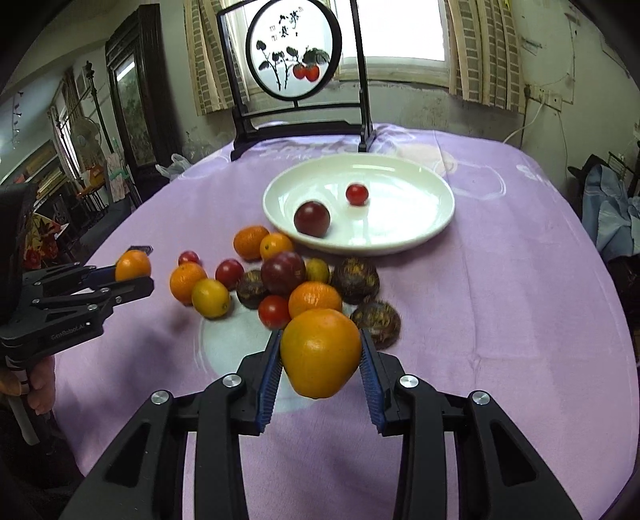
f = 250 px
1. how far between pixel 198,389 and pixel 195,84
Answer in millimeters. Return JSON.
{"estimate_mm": 1412}
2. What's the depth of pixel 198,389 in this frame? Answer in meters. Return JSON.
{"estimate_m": 0.177}
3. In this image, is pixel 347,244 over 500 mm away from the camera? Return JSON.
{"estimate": false}
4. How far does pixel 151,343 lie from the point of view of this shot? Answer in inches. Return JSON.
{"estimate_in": 8.4}
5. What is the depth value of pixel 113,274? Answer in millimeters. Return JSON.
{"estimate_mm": 164}
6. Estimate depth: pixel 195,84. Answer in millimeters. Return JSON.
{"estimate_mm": 882}
